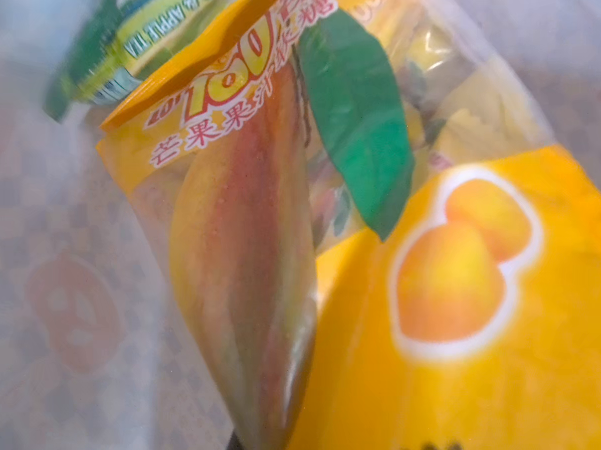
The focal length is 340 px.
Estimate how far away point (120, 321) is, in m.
0.182
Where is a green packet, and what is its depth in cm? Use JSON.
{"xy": [150, 17], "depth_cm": 12.3}
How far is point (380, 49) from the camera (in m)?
0.081
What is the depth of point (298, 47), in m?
0.092
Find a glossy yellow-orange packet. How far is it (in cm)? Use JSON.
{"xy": [369, 183], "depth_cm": 6.7}
